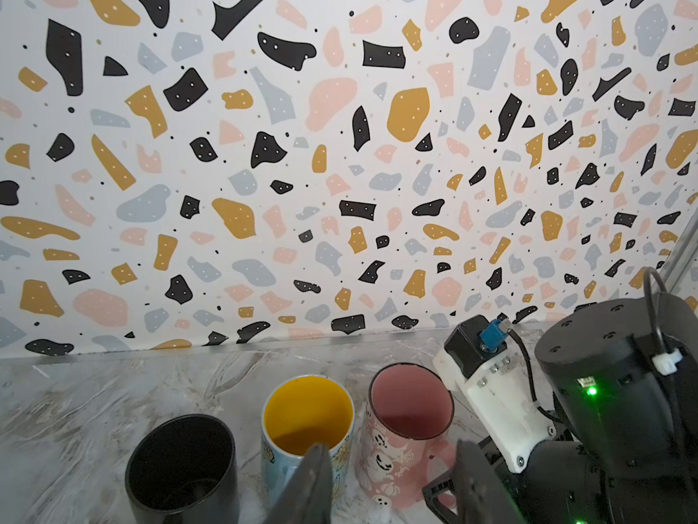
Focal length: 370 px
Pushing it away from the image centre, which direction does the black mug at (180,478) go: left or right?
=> Left.
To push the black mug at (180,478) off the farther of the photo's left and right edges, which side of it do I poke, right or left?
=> Left.
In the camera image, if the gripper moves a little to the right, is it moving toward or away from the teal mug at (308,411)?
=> Away from.
